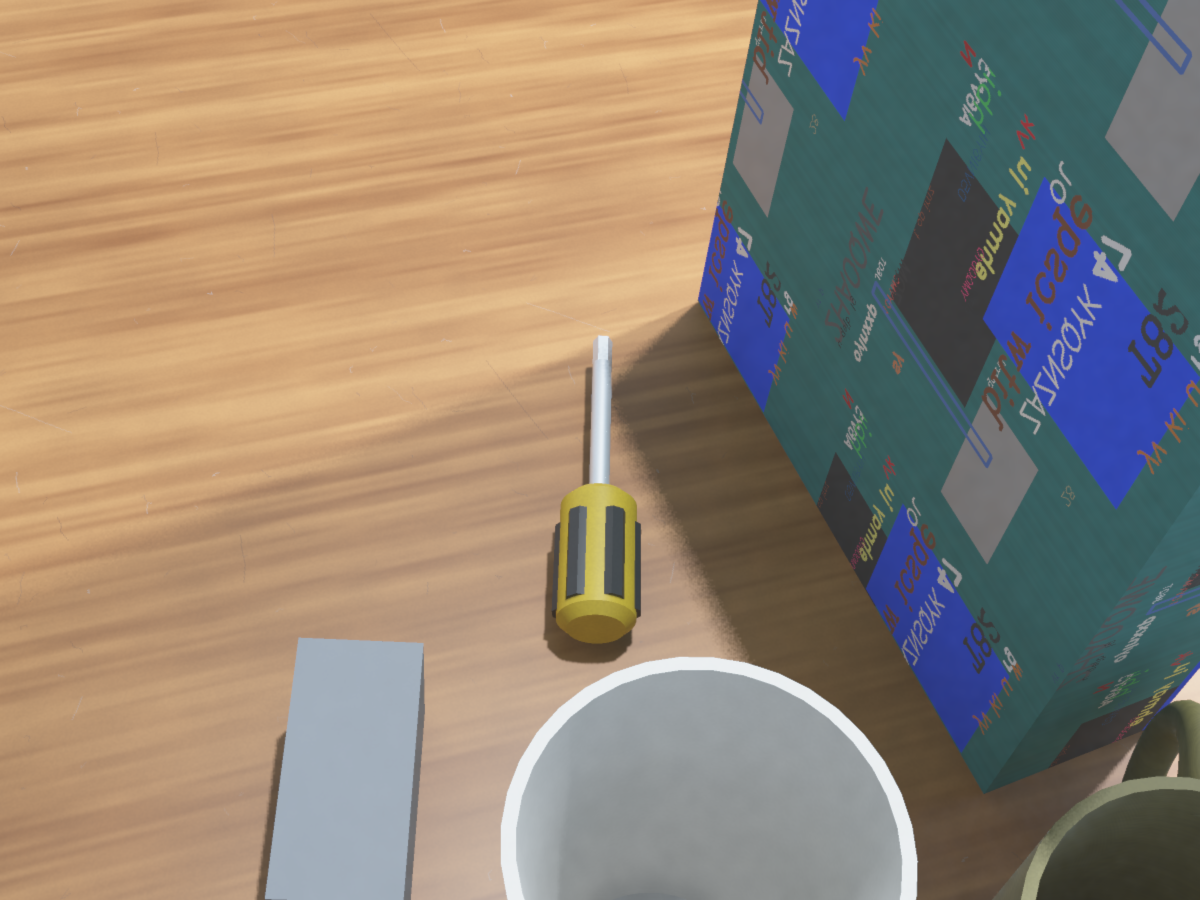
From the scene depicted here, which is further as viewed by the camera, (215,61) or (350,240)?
(215,61)

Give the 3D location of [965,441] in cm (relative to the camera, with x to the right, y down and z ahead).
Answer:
(9.1, -0.2, 39.6)

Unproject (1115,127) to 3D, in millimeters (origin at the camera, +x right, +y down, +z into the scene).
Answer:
(100, -63, 309)

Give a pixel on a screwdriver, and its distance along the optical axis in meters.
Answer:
(598, 535), 0.453 meters

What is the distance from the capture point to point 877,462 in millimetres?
445

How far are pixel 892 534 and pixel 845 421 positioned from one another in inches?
1.38

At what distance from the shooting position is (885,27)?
377 mm

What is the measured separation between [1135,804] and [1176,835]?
0.02 m

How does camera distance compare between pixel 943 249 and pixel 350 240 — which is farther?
pixel 350 240

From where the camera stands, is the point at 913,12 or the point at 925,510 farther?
the point at 925,510

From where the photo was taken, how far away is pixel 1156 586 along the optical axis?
1.167 feet

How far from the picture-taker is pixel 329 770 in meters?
0.39

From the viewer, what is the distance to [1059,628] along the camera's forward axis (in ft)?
1.25

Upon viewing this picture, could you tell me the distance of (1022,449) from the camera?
373 mm

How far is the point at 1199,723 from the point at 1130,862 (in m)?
0.04

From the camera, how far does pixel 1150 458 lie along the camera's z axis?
328 mm

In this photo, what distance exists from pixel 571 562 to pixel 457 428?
0.07m

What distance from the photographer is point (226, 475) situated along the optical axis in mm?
482
